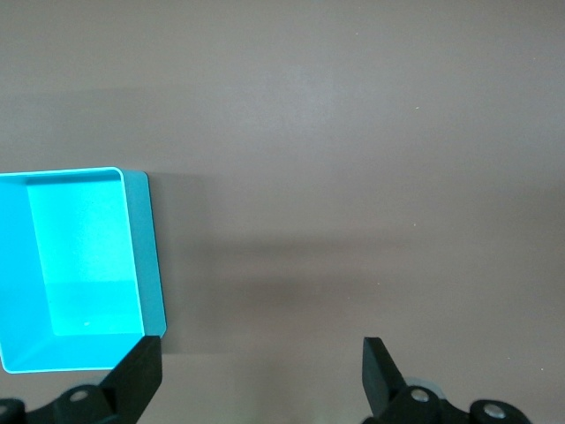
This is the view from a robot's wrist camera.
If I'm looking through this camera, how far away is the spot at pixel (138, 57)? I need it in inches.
Its depth is about 22.0 in.
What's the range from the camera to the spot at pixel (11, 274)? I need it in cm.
55.3 cm or so.
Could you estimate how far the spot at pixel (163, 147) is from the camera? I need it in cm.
It's roughly 58.3 cm from the lens.
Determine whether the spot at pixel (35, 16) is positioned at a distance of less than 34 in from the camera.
Yes.
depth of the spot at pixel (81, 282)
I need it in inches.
Maybe 24.6 in.
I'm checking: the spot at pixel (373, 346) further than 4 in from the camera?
Yes.
